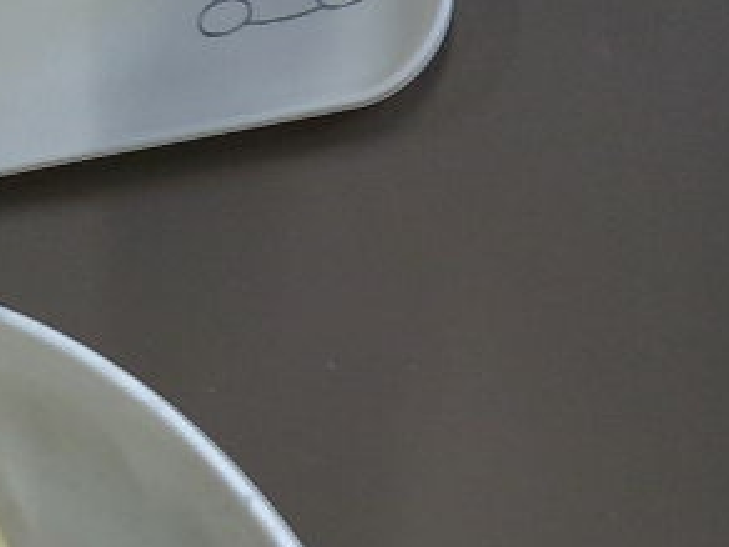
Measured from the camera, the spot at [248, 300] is 37.1 cm away.
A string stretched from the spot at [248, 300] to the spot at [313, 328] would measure 2.4 cm.
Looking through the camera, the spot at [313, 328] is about 36.2 cm away.
